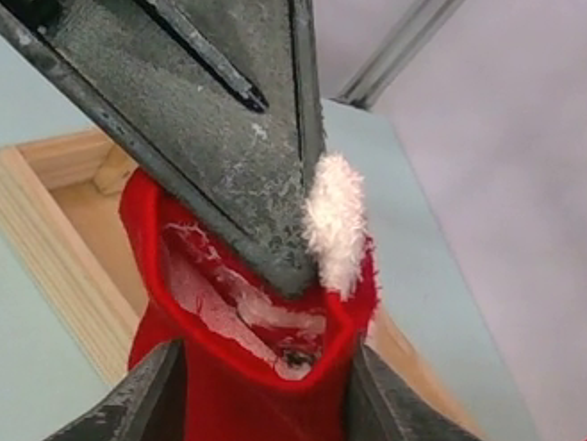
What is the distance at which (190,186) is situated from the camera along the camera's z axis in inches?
5.64

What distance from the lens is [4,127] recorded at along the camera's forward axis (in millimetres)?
607

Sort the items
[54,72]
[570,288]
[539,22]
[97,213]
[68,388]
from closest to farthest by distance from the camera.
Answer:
[54,72] → [68,388] → [97,213] → [570,288] → [539,22]

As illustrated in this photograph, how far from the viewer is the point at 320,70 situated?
3.262 ft

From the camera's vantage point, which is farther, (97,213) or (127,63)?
(97,213)

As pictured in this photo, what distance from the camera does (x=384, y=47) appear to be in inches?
38.80

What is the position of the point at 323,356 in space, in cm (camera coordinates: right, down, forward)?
(0.5, 2.5, 13.8)

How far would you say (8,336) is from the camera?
19.38 inches

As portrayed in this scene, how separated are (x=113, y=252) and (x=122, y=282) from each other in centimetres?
2.7

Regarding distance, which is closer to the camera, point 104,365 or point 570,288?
point 104,365

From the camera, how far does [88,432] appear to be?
0.095m

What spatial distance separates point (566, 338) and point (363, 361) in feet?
2.229

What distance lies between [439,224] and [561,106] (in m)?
0.190

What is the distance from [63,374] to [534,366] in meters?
0.484

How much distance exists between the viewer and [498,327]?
81.8 centimetres

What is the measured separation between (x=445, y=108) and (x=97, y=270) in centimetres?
54.6

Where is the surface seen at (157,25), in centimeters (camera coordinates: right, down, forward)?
(-2.5, -3.6, 14.5)

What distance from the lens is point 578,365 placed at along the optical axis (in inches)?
29.00

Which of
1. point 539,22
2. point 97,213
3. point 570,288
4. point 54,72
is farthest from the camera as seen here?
point 539,22

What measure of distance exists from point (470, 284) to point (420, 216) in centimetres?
9.7

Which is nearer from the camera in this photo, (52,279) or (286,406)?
(286,406)

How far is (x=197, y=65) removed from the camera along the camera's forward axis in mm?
145

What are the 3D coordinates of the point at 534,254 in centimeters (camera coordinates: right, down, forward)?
(24.6, 3.6, 79.5)
